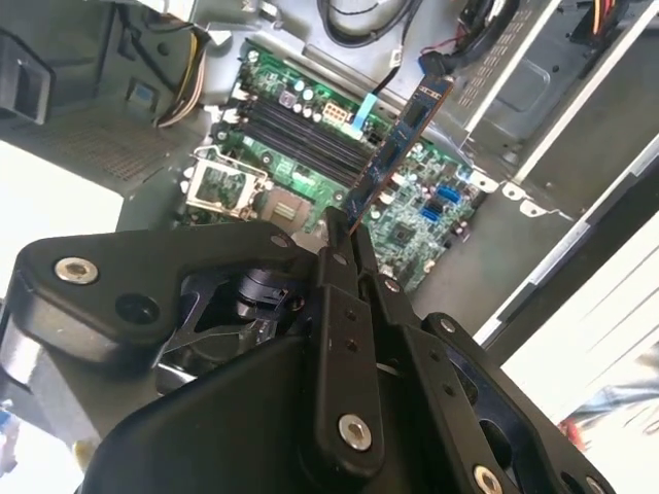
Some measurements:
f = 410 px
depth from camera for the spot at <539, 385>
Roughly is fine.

54 cm.

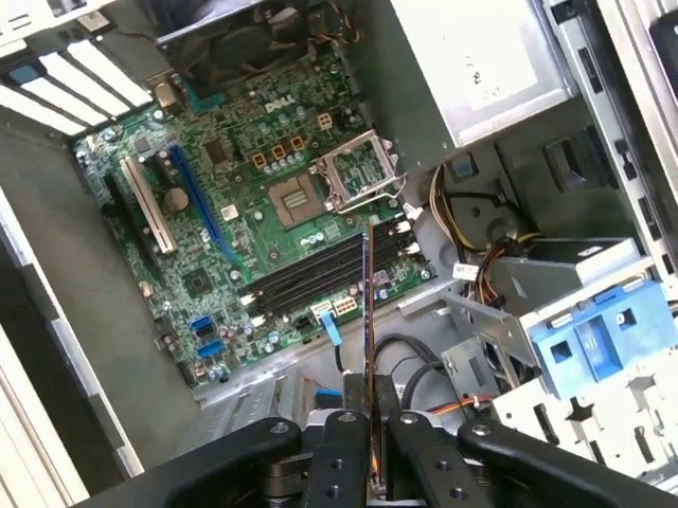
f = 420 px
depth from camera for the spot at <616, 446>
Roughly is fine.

25 cm.

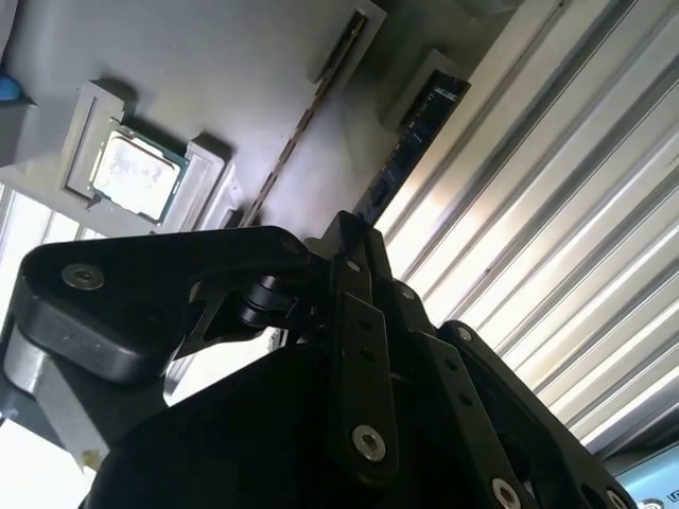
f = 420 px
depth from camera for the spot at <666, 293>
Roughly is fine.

23 cm.

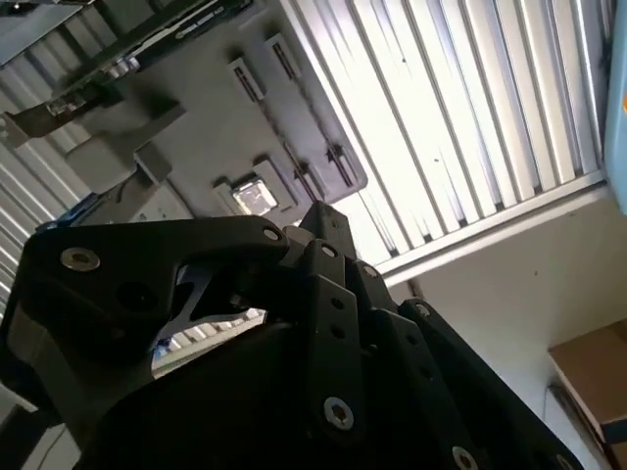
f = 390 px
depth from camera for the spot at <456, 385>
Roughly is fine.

9 cm.

